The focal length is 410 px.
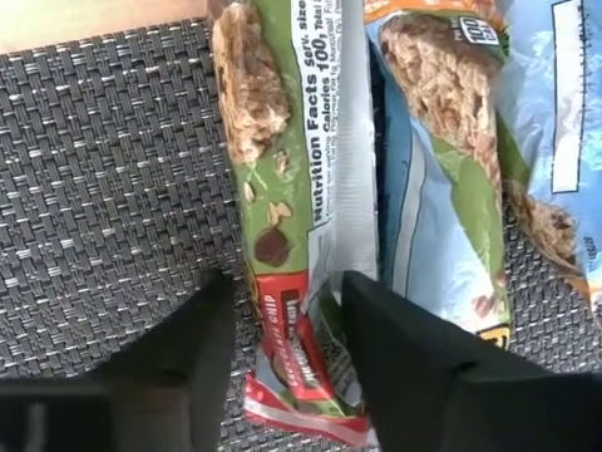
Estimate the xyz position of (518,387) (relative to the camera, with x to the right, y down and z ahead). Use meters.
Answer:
(0.024, 0.018, 0.048)

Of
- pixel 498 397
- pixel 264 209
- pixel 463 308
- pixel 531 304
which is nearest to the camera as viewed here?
pixel 498 397

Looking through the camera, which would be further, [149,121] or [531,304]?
[531,304]

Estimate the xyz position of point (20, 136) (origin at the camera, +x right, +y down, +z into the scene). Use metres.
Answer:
(-0.066, -0.021, 0.089)

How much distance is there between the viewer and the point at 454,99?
3.44 inches

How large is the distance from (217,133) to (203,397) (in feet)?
0.205

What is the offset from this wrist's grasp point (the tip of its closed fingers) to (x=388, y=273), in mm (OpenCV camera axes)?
(24, -6, 0)

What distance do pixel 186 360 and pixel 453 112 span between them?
0.071 metres

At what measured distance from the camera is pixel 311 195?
0.080 metres

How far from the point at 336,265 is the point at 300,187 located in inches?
1.17

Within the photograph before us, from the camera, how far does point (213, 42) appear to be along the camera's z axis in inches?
2.96

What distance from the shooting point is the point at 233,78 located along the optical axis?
2.94 inches

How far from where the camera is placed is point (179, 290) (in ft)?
0.351

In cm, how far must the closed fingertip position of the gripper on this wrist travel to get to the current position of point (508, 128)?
6.9

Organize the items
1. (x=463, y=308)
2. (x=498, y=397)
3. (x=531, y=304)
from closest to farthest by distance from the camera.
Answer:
1. (x=498, y=397)
2. (x=463, y=308)
3. (x=531, y=304)

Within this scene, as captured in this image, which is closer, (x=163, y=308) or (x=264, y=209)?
(x=264, y=209)

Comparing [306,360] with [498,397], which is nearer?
[498,397]

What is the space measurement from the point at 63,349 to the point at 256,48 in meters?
0.089

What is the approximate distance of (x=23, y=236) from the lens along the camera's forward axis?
9.3cm

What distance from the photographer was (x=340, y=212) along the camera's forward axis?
0.325 feet

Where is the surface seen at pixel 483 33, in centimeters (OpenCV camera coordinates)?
(3.9, -4.2, 9.2)

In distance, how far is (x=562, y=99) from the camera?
10.2 cm

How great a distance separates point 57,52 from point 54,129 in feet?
0.058

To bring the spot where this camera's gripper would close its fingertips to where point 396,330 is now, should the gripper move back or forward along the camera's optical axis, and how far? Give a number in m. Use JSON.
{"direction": "back", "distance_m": 0.034}

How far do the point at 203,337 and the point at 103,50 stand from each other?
70mm

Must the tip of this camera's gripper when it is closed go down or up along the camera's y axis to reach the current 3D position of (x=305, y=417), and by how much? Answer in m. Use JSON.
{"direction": "down", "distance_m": 0.026}

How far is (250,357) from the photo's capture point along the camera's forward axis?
11.6cm
